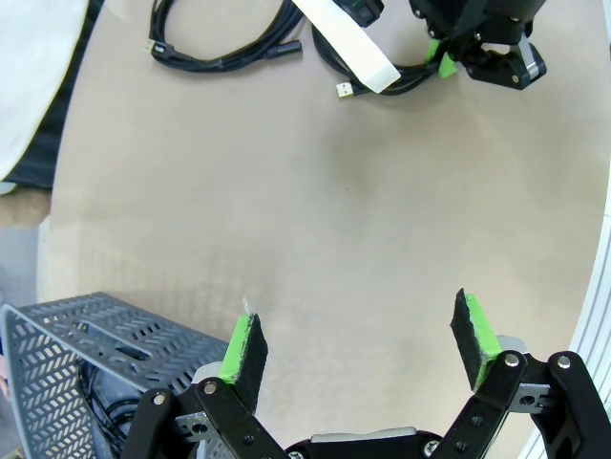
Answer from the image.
> Estimate how far the surface at (437, 337) lies from the surface at (184, 291) in the physical scene. Answer in centimeters.
23.9
> In terms of distance to the camera, which is greater: the surface at (437, 337) or the surface at (152, 296)?
surface at (152, 296)
> What's the z-distance of the surface at (314, 50) from the camera in centimeters?
28.2
> is the camera less than 20 centimeters away from the surface at (233, 215)
No.
> What's the range from the camera to the surface at (314, 43) in centimeters?
27.8
